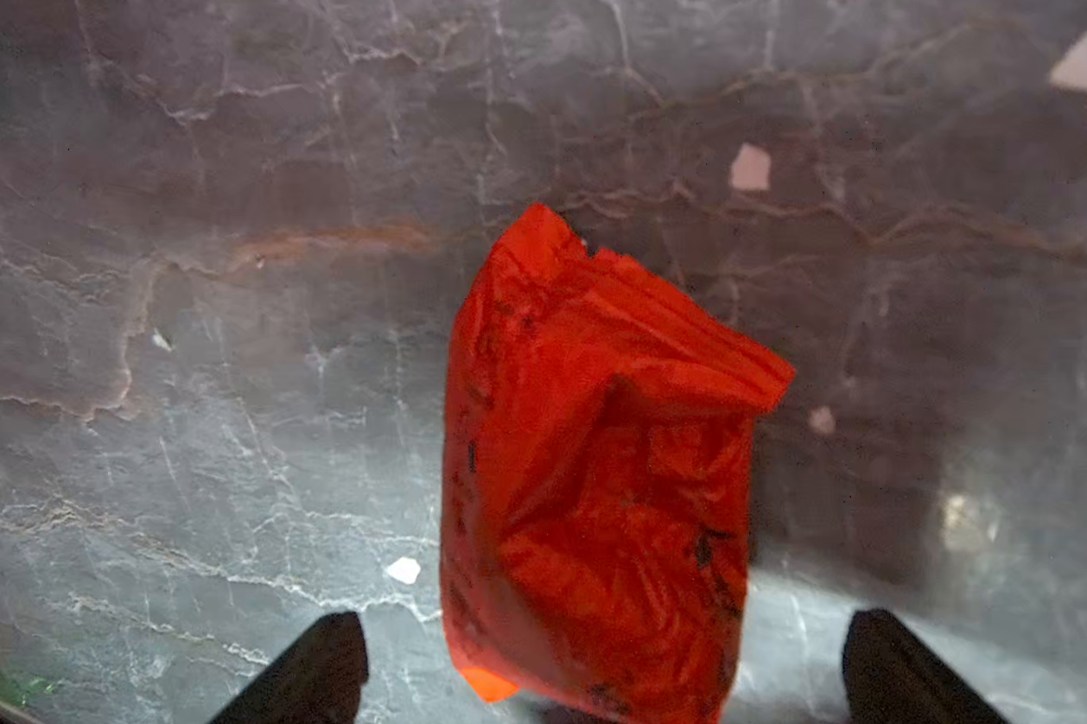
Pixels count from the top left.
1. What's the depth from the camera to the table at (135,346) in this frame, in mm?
145 mm
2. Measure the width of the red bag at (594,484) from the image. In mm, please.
52 mm
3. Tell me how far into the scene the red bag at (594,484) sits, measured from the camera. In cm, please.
9.4 cm
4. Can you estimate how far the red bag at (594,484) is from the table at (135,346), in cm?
12.7 cm
